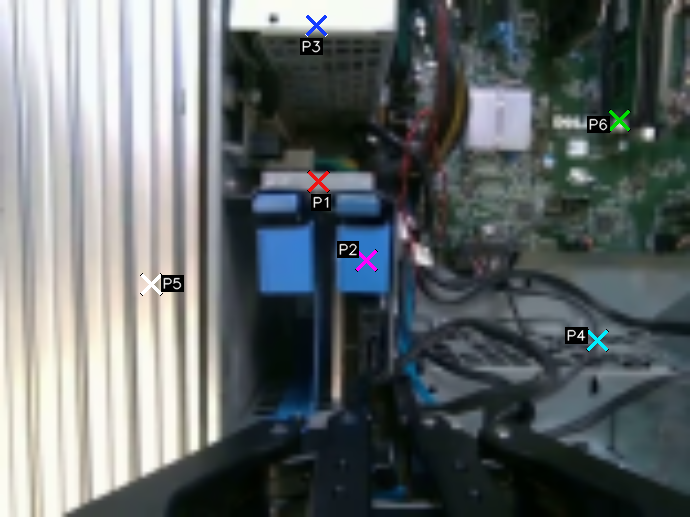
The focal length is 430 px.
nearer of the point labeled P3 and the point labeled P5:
The point labeled P3.
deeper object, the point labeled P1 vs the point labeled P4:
The point labeled P4.
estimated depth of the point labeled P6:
28.4 cm.
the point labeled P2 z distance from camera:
17.1 cm.
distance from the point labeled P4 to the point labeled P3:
24.0 cm.
